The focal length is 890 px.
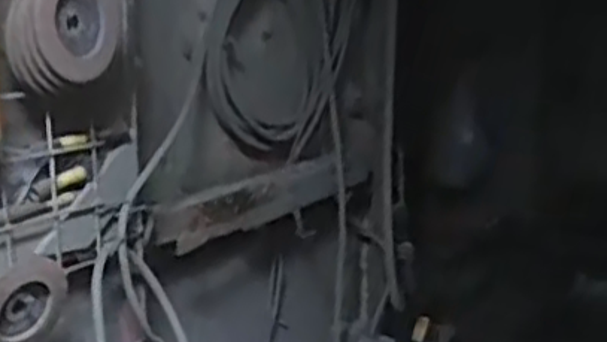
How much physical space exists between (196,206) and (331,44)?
0.345 metres

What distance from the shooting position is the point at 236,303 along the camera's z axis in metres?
1.179

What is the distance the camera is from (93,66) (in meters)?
0.711

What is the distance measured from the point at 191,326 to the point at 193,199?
0.611ft

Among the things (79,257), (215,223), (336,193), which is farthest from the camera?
(336,193)

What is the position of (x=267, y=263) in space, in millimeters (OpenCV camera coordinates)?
(-48, 124, 1188)

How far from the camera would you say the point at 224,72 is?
1.080 metres

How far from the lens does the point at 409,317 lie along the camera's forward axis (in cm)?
141.0

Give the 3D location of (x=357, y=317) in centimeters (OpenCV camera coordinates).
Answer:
(8.1, 22.2, 135.1)

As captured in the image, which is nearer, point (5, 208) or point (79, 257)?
point (5, 208)

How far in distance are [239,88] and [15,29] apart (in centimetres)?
43.6

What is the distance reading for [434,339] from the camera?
1656mm

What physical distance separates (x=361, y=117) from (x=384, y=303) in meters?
0.286

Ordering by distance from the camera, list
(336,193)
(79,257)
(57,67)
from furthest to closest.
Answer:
(336,193) → (79,257) → (57,67)

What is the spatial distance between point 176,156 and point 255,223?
0.426 feet

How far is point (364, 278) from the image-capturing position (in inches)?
52.56

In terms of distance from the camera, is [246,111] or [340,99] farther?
[340,99]

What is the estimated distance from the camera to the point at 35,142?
0.749 m

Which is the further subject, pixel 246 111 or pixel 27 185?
pixel 246 111

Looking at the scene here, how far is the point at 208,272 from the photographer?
1.123m

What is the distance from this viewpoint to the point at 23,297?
722mm

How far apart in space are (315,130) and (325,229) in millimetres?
141

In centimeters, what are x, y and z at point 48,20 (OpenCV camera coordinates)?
(-19.8, -11.7, 68.8)
